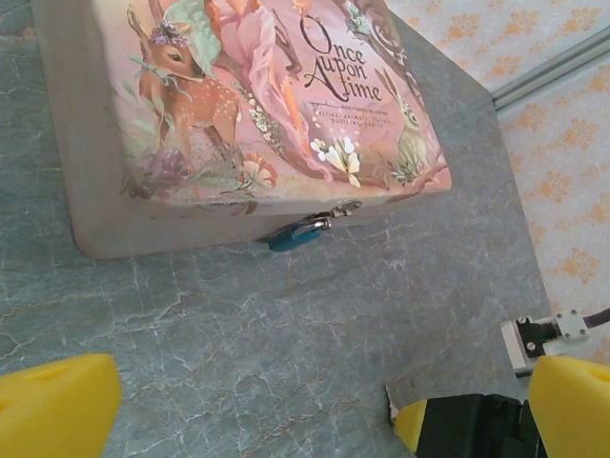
- What depth does the camera see the tiny teal padlock @ x=299, y=234 at?
A. 25 cm
B. 38 cm
- A. 25 cm
- Please say if the tiny teal padlock @ x=299, y=234 is on the left or right of the tool.
A. left
B. right
- A. left
